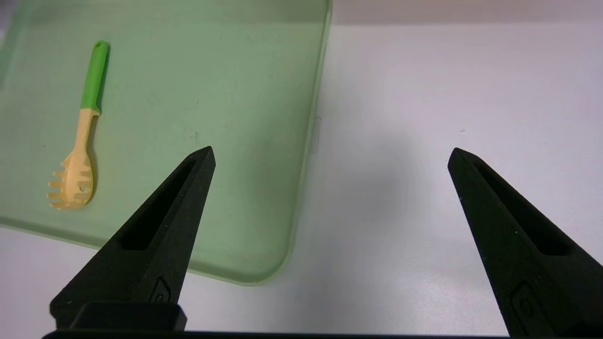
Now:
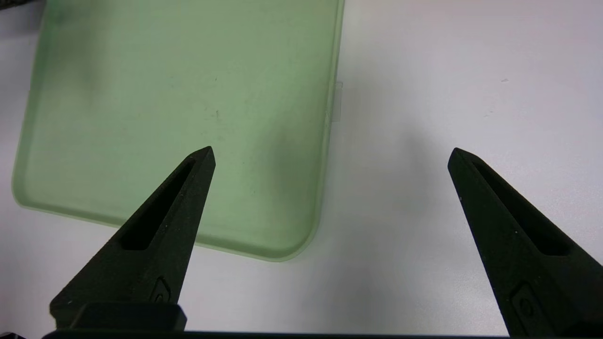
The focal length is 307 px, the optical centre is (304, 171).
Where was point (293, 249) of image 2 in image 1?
[267, 273]
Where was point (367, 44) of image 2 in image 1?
[345, 82]
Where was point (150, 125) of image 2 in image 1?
[124, 141]
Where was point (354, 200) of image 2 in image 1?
[328, 227]
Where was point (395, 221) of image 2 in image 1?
[366, 248]
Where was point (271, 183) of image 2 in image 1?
[248, 207]
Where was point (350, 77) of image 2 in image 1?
[328, 111]
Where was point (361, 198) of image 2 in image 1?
[335, 225]
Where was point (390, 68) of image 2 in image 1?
[365, 106]
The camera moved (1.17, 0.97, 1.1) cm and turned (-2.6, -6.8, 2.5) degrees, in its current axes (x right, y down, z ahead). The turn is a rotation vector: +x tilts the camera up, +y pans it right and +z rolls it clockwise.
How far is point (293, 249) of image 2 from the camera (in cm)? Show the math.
Same point in image 1: (267, 273)
Lens distortion: small
With the camera's turn undone = (267, 273) rotated by (2.6, 6.8, -2.5) degrees = (308, 258)
Parallax in x = 308 − 293 = 15 px
Pixels from centre = 308 − 304 = 4 px
Depth = (focal length × move right − pixels from centre × move ahead) / parallax = (307 × 1.17 − 4 × 1.1) / 15 = (359.19 − 4.4) / 15 = 354.79 / 15 = 23.7 cm
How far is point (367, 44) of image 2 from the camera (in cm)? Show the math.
Same point in image 1: (345, 82)
Lens distortion: small
With the camera's turn undone = (345, 82) rotated by (2.6, 6.8, -2.5) degrees = (379, 62)
Parallax in y = 62 − 44 = 18 px
Pixels from centre = 62 − 171 = -109 px
Depth = (focal length × move down − pixels from centre × move ahead) / parallax = (307 × 0.97 − (-109) × 1.1) / 18 = (297.79 − (-119.9)) / 18 = 417.69 / 18 = 23.2 cm
